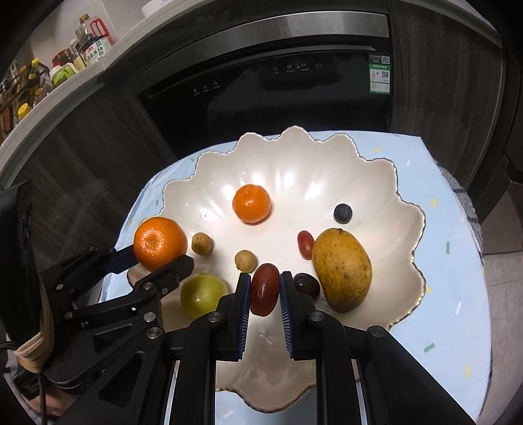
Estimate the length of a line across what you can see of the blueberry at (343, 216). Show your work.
Real size: about 2.2 cm
Opposite edges: (343, 203), (343, 224)
Size in pixels = 224 - 203 = 21 px
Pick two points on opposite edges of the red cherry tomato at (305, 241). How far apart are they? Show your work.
Real size: about 2.9 cm
Opposite edges: (305, 230), (305, 259)
Size in pixels = 259 - 230 = 29 px
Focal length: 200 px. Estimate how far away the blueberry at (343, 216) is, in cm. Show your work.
Depth = focal length * real size / size in pixels = 200 * 2.2 / 21 = 21.0 cm
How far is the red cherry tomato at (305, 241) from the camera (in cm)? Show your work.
Depth = focal length * real size / size in pixels = 200 * 2.9 / 29 = 20.0 cm
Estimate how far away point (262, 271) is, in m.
0.116
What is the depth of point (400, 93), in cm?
26.8
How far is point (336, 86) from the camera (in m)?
0.304
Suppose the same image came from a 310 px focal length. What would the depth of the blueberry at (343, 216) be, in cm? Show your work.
Depth = focal length * real size / size in pixels = 310 * 2.2 / 21 = 32.5 cm
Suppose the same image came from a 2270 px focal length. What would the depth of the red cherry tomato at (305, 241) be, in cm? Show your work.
Depth = focal length * real size / size in pixels = 2270 * 2.9 / 29 = 227.0 cm
